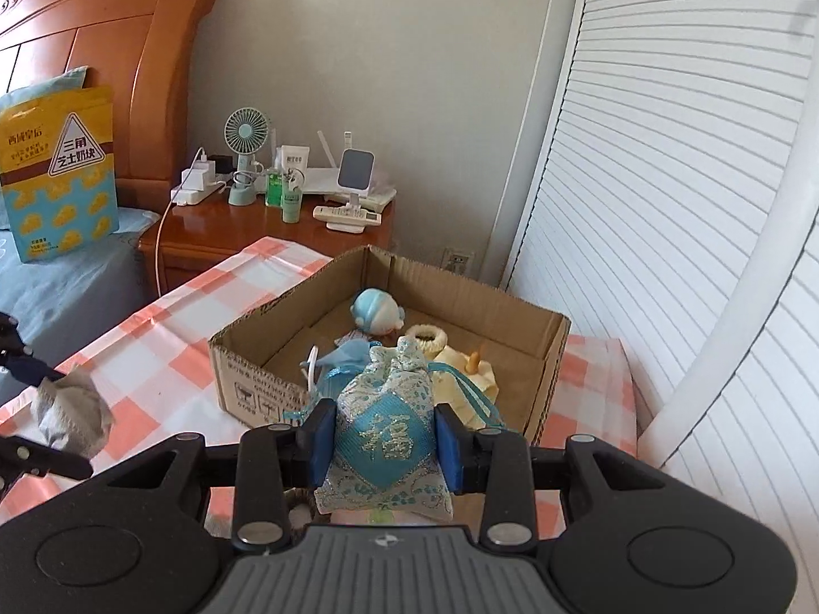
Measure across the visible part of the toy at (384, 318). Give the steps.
Real size ~ 5.6 cm
Edges: (355, 299), (401, 329)
Size in the image = sqrt((401 - 355)**2 + (329 - 299)**2) = 55 px
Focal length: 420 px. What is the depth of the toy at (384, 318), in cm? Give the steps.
Depth = focal length * real size / size in the image = 420 * 5.6 / 55 = 42.8 cm
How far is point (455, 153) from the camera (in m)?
0.986
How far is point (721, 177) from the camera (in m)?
0.338
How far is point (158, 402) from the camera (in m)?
0.347
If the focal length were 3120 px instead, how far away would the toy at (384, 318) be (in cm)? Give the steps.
Depth = focal length * real size / size in the image = 3120 * 5.6 / 55 = 317.7 cm
